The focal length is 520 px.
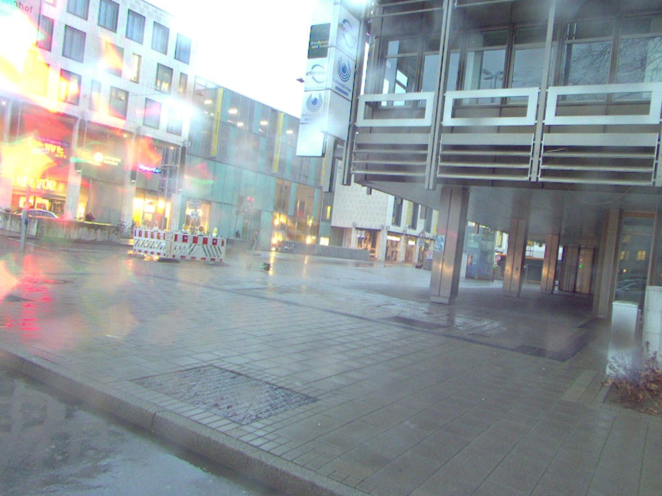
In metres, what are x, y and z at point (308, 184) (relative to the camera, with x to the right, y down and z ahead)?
(-3.08, -8.74, 75.50)

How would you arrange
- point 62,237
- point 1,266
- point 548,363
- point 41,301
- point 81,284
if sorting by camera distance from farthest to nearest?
point 62,237 > point 1,266 > point 81,284 > point 41,301 > point 548,363

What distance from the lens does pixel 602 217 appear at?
16.2 m

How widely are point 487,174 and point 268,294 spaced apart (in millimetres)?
6155

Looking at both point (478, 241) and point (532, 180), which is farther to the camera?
point (478, 241)

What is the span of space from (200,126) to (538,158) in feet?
177

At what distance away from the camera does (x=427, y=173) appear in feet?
41.7

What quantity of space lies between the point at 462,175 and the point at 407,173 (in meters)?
1.50

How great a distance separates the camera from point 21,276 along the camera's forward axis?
11377mm

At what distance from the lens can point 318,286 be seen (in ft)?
50.9

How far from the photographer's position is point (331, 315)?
9895 millimetres

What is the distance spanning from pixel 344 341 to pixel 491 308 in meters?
7.77

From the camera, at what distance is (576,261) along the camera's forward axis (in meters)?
32.5

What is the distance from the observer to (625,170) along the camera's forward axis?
10.2 meters

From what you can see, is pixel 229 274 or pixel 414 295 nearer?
pixel 414 295

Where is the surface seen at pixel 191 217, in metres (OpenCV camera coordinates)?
(-5.73, -1.20, 22.37)

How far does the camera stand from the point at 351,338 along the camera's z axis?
7815 mm

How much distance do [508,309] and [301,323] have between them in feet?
25.4

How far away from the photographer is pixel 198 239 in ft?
66.9

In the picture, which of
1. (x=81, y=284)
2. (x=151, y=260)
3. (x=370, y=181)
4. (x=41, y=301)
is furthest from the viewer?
(x=151, y=260)

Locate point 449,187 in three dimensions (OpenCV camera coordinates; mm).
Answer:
(3259, -1586, 14048)

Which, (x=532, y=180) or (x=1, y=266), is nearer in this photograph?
(x=532, y=180)

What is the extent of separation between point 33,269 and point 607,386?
12.3 metres
